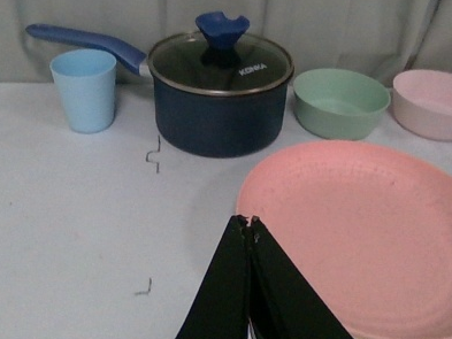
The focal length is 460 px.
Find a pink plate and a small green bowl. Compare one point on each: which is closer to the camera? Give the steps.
Pink plate: at (395, 243), depth ≈ 40.7 cm
Small green bowl: at (341, 103), depth ≈ 61.9 cm
Depths: 40.7 < 61.9
Closer: pink plate
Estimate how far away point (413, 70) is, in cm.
62.4
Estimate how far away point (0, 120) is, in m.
0.58
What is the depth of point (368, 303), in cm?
35.6
